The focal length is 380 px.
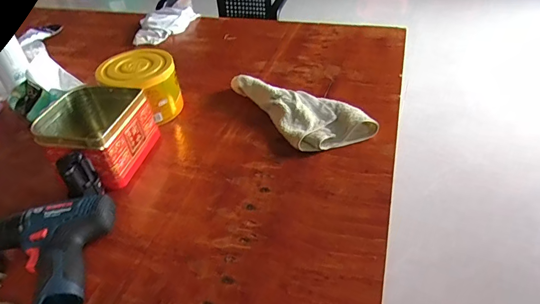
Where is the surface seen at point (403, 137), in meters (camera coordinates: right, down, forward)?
(0.497, -0.054, 1.402)

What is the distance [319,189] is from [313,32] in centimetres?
54.4

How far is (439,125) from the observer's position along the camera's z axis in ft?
4.734

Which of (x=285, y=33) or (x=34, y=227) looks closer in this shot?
(x=34, y=227)

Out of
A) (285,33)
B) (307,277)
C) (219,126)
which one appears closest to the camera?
(307,277)

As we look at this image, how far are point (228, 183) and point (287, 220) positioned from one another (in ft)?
0.384

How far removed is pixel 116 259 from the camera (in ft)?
1.588

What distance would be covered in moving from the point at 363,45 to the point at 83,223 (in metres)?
0.707

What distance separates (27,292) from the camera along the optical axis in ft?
1.447

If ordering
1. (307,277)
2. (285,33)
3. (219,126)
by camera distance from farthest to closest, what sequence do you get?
1. (285,33)
2. (219,126)
3. (307,277)

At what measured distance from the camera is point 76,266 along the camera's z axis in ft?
1.447

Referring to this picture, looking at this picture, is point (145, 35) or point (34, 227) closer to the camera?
point (34, 227)

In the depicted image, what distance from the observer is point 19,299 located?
0.439 metres

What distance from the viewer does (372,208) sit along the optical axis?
0.519 meters

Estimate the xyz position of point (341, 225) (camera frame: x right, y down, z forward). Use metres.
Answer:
(0.096, 0.099, 0.502)

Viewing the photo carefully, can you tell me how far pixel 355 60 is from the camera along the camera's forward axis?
83.3 centimetres

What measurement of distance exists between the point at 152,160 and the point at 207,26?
0.598 meters

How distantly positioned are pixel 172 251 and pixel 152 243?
3.3 cm

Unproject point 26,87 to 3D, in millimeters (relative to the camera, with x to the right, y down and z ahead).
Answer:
(-485, -129, 747)

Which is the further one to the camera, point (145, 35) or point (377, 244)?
point (145, 35)

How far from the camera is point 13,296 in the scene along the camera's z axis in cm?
44.5

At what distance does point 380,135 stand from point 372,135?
0.51 inches

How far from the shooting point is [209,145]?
64.6cm
